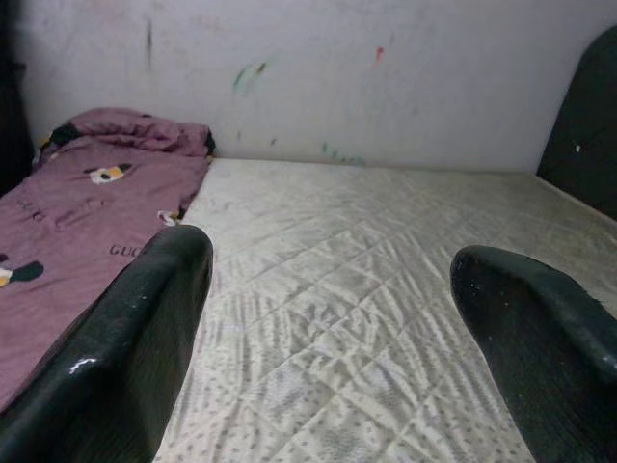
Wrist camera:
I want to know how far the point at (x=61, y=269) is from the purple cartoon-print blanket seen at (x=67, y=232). 0.127 m
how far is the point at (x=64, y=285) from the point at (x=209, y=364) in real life 0.313 m
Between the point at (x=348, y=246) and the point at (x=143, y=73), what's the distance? 0.866 m
